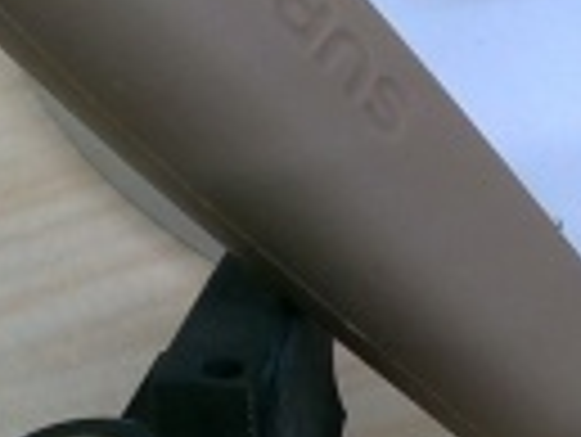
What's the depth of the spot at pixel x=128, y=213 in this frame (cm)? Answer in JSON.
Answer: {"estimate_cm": 17.4}
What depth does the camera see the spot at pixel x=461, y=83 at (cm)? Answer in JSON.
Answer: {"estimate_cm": 19.0}
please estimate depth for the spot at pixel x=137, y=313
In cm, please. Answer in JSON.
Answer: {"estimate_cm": 16.4}
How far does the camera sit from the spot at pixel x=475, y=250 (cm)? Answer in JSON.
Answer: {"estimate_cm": 7.9}
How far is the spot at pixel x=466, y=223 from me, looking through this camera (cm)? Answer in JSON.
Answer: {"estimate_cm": 7.8}
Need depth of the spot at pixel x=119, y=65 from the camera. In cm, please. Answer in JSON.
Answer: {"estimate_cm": 7.1}
